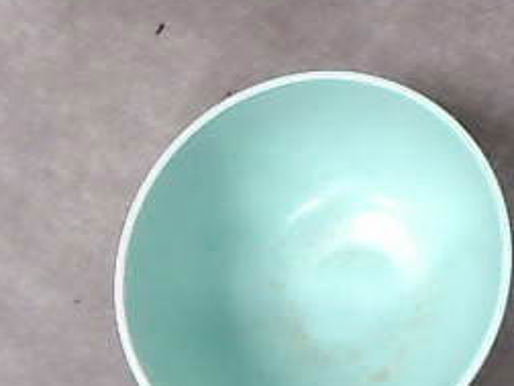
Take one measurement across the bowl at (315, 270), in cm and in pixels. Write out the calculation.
Real size ≈ 11.8 cm
Edge pixels: (117, 273), (510, 273)
Apparent size = 510 − 117 = 393 px
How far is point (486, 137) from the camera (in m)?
0.32
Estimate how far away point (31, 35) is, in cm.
38.4
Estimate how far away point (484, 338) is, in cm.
25.6
